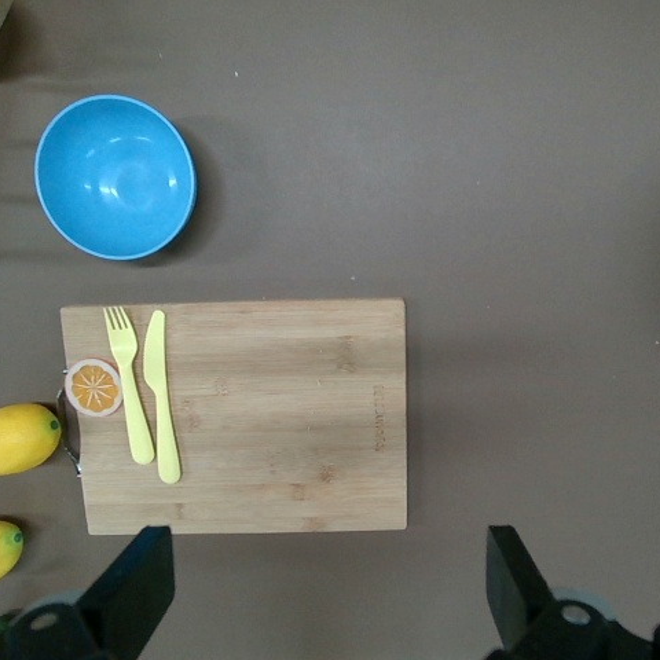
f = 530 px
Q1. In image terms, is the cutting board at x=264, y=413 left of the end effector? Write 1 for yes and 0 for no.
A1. 1

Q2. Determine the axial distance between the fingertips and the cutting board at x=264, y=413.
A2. approximately 0.357 m

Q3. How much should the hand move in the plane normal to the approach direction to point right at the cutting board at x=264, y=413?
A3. left by 0.089 m and down by 0.045 m

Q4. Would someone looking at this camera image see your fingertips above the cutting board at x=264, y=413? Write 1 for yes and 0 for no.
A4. 0

